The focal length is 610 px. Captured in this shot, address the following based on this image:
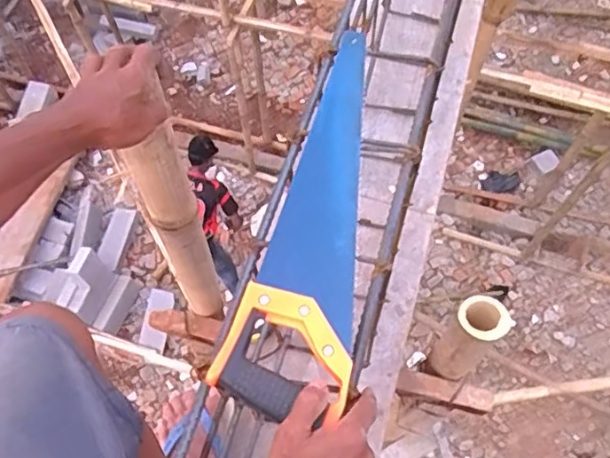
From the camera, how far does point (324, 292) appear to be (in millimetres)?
590

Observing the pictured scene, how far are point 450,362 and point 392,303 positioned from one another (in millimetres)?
147

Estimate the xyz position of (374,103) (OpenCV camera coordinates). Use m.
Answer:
(0.154, -0.278, 1.357)

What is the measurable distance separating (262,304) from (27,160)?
24.0 cm

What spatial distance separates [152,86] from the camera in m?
0.562

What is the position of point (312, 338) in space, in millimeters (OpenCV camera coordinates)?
(7, 99, 550)

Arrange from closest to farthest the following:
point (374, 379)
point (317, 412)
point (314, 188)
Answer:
1. point (317, 412)
2. point (314, 188)
3. point (374, 379)

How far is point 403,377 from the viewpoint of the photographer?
3.691 feet

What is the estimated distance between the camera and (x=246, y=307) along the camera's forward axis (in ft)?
1.844

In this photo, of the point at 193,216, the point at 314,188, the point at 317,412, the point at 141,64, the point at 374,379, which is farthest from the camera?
the point at 374,379

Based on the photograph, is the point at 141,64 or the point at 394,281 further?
the point at 394,281

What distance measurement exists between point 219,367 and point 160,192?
0.268 metres

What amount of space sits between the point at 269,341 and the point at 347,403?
1.752ft

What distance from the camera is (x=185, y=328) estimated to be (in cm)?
115.6

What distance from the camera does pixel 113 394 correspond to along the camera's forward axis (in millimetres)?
600

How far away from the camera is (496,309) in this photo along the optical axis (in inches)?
35.81

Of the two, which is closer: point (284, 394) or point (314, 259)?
point (284, 394)

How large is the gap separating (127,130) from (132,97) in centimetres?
2.8

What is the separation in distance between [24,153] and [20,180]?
0.019 metres

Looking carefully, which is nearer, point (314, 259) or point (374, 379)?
point (314, 259)

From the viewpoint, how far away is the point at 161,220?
78.2 cm

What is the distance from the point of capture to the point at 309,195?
630 mm

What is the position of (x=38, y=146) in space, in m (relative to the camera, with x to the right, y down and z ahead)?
(-0.189, -0.059, 0.433)
